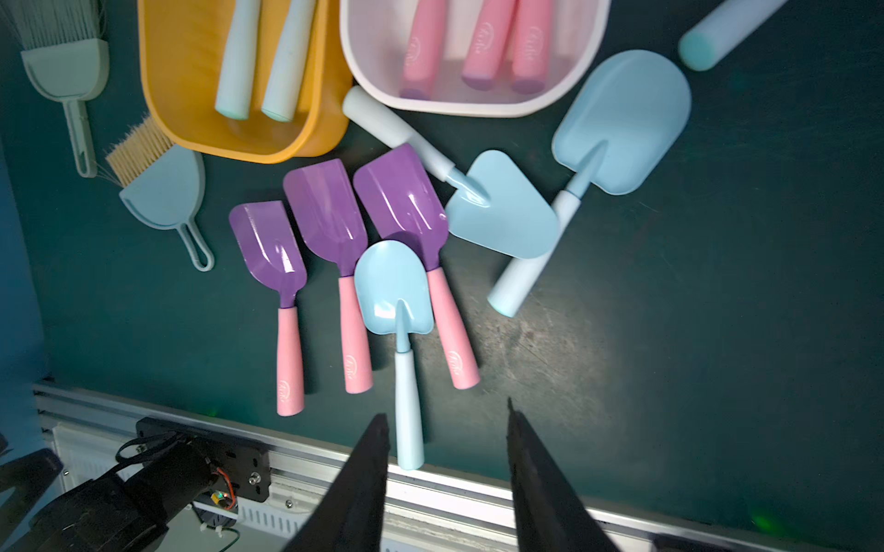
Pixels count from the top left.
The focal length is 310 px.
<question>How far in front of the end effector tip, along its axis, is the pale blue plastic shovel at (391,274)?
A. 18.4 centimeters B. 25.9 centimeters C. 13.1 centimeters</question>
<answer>A.</answer>
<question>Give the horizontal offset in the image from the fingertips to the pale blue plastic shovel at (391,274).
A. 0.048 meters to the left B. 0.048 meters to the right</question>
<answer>A.</answer>
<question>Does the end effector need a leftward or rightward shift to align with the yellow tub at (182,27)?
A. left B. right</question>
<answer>A.</answer>
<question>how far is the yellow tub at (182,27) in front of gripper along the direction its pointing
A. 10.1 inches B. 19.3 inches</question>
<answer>A.</answer>
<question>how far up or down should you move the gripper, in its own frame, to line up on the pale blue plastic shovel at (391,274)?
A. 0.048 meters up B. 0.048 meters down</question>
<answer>B.</answer>
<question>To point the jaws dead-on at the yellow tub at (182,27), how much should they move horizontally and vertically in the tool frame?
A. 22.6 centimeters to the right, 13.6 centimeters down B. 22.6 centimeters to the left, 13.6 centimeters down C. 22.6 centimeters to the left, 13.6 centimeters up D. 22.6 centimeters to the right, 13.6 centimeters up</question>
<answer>C.</answer>
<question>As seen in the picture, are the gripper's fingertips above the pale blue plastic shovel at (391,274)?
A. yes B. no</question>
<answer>B.</answer>
